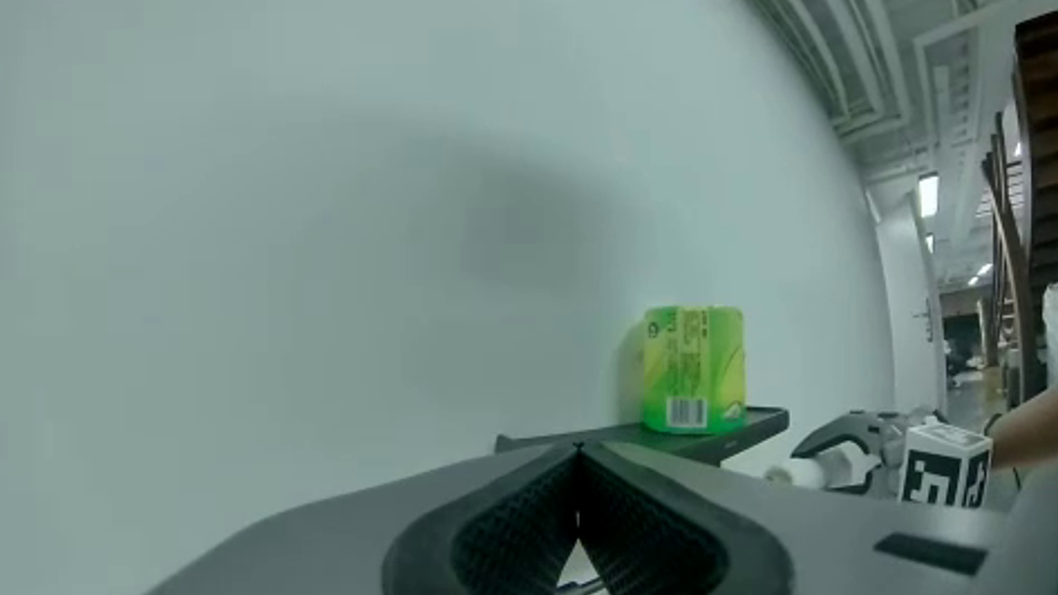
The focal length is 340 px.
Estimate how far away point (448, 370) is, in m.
0.21
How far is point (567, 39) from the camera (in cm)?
33.8
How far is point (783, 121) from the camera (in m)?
0.87
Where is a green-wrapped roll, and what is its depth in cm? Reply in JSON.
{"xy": [694, 367], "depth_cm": 25.8}
